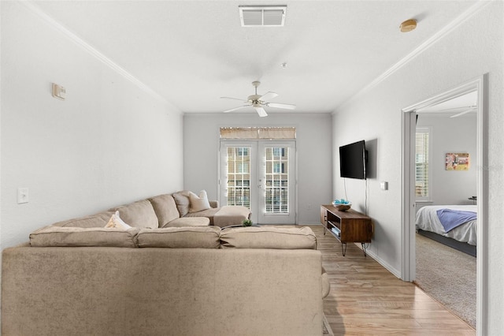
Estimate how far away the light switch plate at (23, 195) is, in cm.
195.6
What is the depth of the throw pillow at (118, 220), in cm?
235.2
